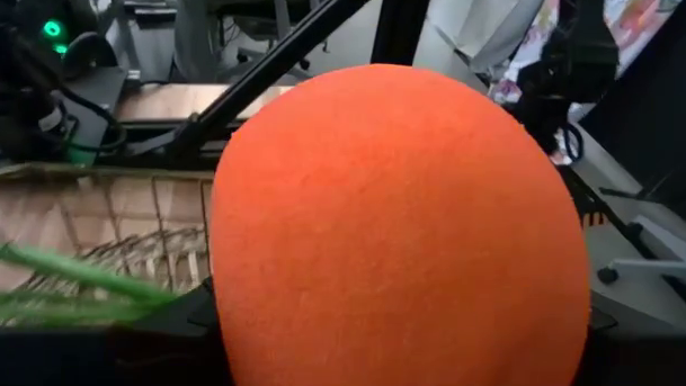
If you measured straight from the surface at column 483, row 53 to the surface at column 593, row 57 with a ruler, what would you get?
2.660m
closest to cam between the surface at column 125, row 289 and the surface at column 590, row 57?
the surface at column 125, row 289
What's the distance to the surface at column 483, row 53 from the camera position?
2.779m
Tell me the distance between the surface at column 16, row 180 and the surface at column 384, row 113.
0.451m
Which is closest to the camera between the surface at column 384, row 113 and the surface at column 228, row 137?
the surface at column 384, row 113
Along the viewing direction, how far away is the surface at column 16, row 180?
0.368m
